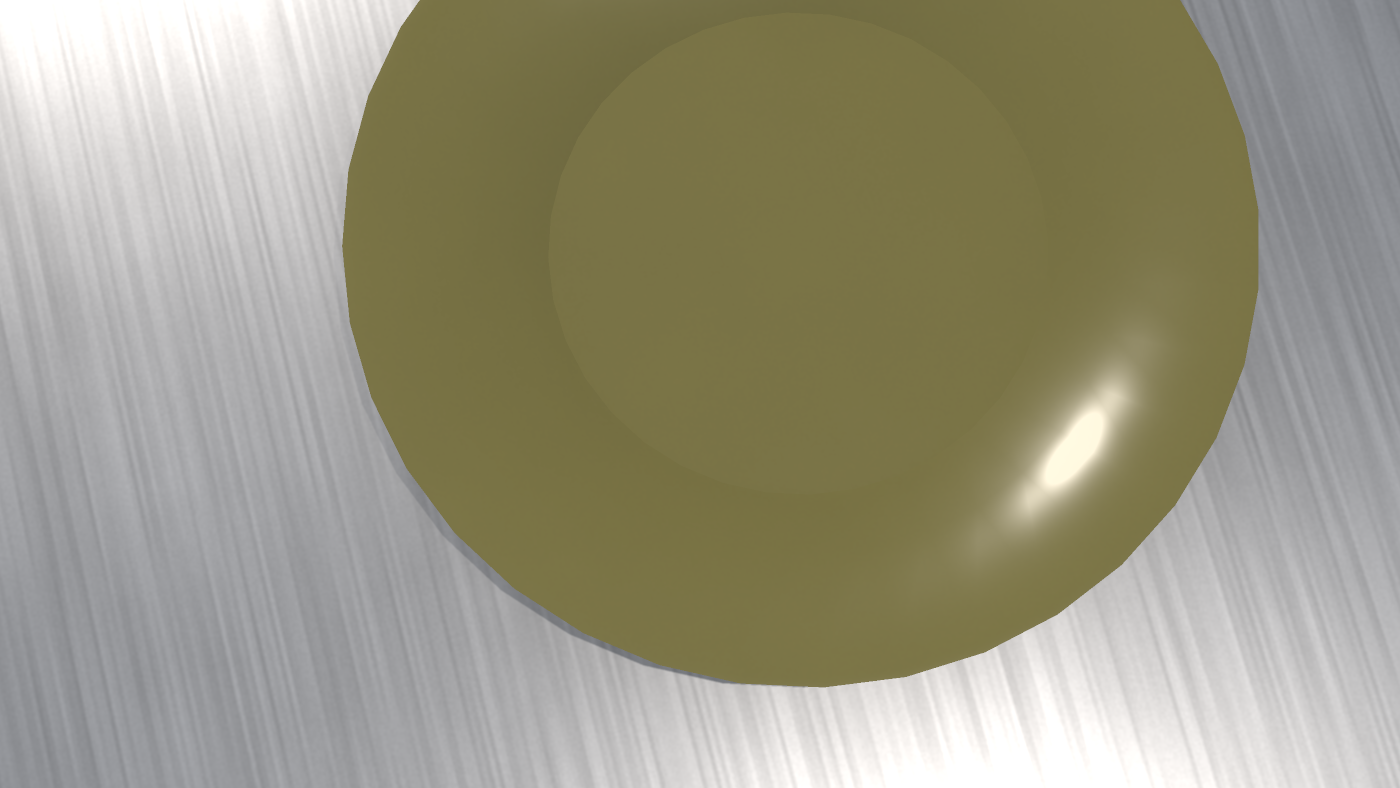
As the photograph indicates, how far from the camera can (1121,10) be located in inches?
16.92

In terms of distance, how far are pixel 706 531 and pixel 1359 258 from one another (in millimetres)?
123

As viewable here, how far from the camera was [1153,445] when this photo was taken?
0.41m

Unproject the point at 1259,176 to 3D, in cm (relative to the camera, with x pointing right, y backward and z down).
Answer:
(9.7, -43.8, -3.8)

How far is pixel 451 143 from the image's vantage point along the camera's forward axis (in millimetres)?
427

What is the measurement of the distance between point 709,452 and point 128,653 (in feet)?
0.34

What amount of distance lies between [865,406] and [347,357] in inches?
3.48

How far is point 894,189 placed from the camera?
433 mm

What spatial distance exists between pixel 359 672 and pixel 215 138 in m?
0.10

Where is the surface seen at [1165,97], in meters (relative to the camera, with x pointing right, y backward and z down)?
(0.079, -0.427, -0.050)

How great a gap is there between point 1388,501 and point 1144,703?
0.178 feet

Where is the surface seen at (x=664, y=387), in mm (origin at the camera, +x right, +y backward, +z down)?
(-6, -426, -1)

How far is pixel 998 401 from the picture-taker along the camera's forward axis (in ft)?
1.40

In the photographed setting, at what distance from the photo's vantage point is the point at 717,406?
425 millimetres

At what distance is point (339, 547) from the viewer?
42.4 cm

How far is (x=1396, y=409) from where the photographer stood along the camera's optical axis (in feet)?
1.41

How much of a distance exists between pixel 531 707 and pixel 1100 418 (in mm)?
105

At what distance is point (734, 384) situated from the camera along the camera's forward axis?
1.398ft
